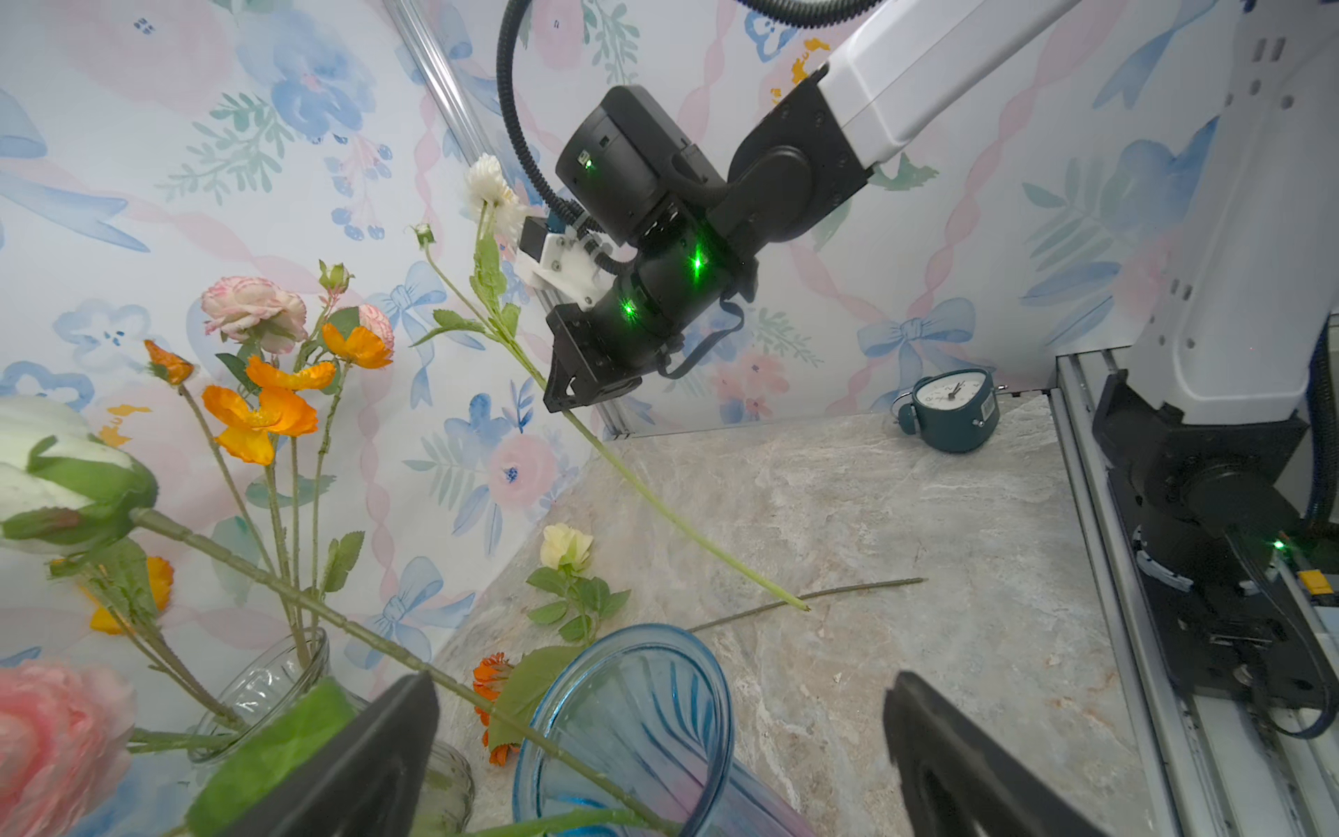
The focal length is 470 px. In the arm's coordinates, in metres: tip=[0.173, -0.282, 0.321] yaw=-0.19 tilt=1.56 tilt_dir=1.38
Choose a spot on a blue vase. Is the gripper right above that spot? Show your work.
Blue vase: pixel (634, 710)
Where the gripper would land: below the image
Offset right in the image ≈ -0.067 m
Offset up in the image ≈ 0.086 m
Image right, in the arm's axes = (cos(yaw), sin(yaw)) = (cos(-0.19), sin(-0.19)) = (0.982, -0.189)
Image up, in the arm's axes = (-sin(yaw), cos(yaw)) = (0.189, 0.982)
Move = offset right × image right + offset up × image up = -0.067 × (0.982, -0.189) + 0.086 × (0.189, 0.982) = (-0.050, 0.097) m
New position = tip + move = (0.173, -0.282) + (-0.050, 0.097) = (0.123, -0.185) m
Length of the move = √((-0.050)² + 0.097²) = 0.109 m
Lined up (within 0.02 m)? 0.109 ≥ 0.02, so no
